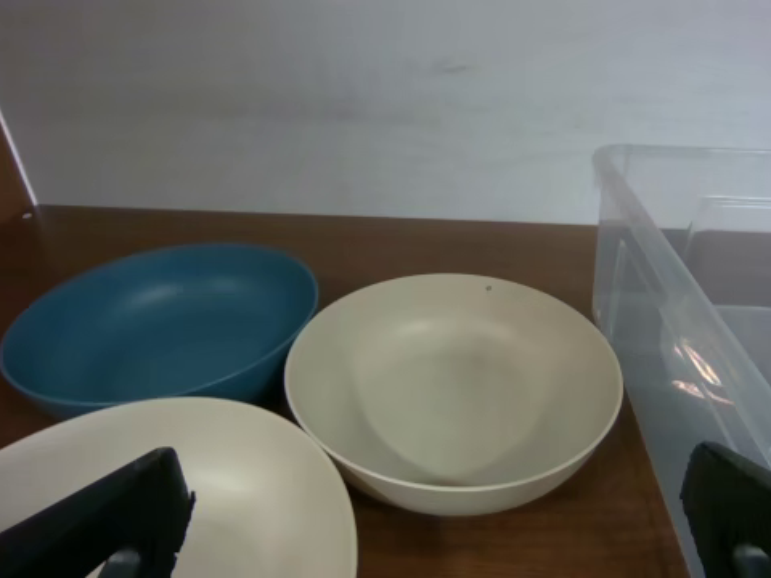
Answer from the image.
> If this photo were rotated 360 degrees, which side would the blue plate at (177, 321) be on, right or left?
left
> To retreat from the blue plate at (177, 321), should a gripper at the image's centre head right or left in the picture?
right
